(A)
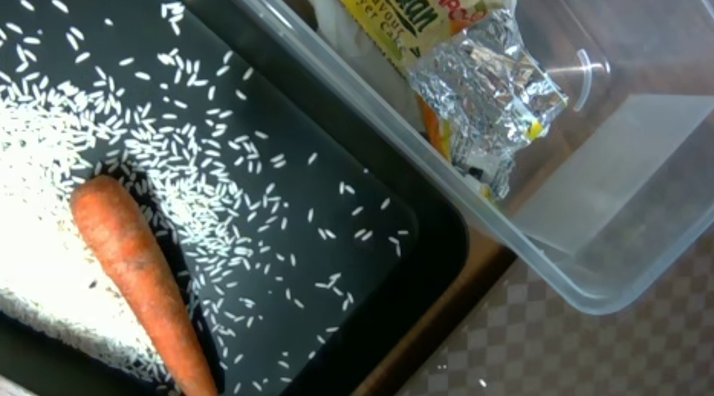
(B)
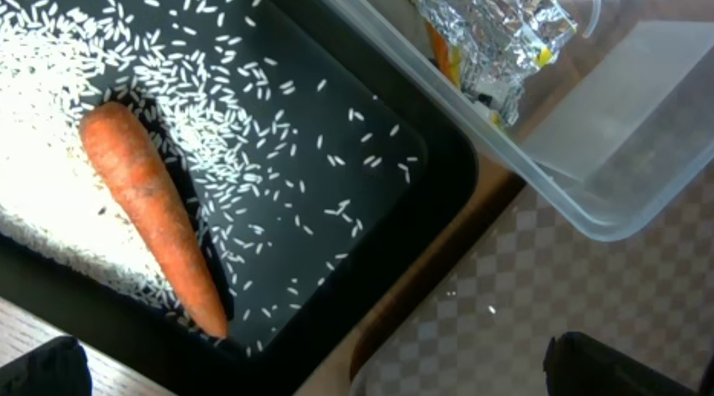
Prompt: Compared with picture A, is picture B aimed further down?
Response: yes

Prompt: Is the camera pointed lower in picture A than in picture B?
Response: no

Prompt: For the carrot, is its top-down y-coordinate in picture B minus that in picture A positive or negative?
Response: negative

